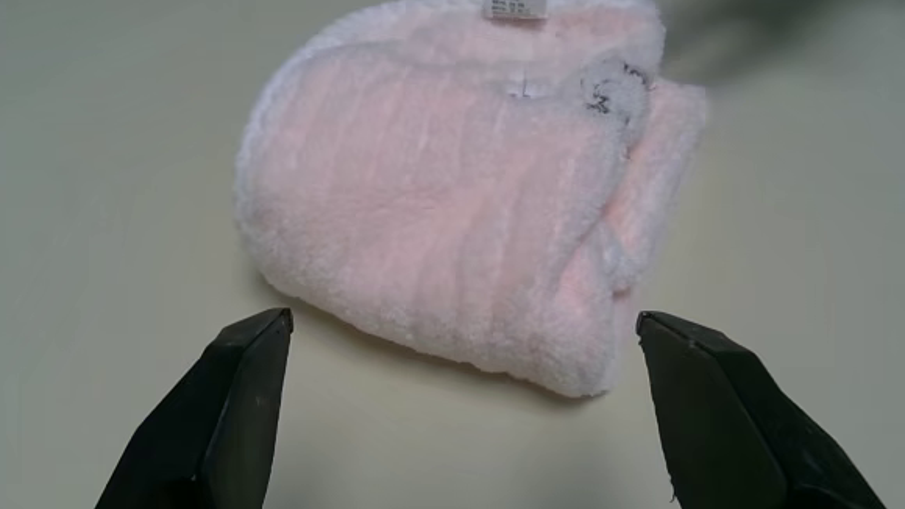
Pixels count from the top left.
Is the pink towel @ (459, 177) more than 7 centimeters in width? Yep
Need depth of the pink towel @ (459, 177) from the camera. It's roughly 19.9 centimeters from the lens.
